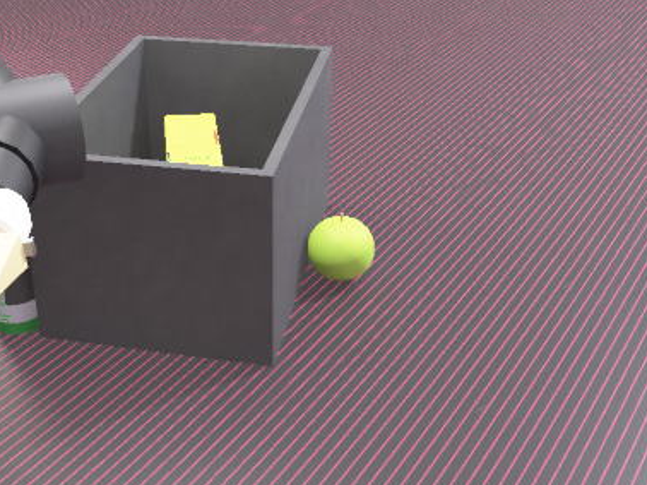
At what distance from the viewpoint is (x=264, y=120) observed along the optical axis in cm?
132.4

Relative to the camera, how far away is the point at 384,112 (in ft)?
5.45

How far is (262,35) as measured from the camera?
2.00 m

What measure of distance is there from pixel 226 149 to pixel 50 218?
38.7 centimetres

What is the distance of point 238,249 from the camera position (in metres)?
0.99

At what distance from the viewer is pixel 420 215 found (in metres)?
1.35

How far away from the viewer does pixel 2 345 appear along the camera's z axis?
42.22 inches

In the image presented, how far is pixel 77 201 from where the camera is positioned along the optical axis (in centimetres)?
99.4

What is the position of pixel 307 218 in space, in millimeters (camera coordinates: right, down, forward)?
(-19, -28, 1195)

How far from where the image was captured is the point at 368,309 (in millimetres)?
1154

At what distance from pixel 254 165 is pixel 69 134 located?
22.75 inches

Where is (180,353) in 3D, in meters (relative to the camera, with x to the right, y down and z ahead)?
(-0.151, 0.118, 1.067)

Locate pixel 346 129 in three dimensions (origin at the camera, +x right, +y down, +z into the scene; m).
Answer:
(0.036, -0.179, 1.596)

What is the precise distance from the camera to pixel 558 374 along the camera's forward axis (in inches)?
41.74
